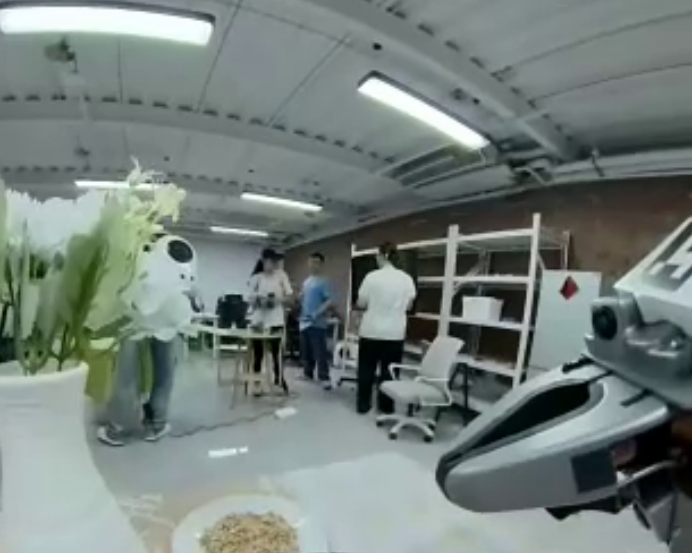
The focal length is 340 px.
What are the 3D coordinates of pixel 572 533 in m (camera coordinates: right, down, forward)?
(0.290, 0.288, 0.293)

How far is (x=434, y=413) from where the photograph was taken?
2.942 meters

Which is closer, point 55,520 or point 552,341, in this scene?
point 55,520

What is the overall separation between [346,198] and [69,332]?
5.515 meters

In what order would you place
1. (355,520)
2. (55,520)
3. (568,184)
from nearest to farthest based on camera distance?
(55,520) → (355,520) → (568,184)

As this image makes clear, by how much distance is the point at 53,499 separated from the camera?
0.367 feet

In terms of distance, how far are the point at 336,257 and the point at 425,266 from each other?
1.831 metres

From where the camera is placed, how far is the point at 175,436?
2.225 meters

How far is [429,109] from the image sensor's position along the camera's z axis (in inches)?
104.85

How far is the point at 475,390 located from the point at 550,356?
97.3 cm

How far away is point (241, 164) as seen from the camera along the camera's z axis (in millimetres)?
4527

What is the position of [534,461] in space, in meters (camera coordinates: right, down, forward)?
(0.081, 0.071, 0.118)

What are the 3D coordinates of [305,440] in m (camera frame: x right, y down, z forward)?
(-0.316, 1.257, 2.401)

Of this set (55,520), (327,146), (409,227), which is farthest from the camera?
(409,227)

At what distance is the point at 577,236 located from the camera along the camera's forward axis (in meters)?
3.347

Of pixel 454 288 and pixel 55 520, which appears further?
pixel 454 288

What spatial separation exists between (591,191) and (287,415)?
12.656 feet

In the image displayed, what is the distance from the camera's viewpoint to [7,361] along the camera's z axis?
0.428 feet

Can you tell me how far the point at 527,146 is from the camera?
352.1cm

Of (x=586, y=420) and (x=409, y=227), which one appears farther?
(x=409, y=227)

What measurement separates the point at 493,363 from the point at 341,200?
3.502m

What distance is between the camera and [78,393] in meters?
0.141

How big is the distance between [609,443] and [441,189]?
4862 millimetres
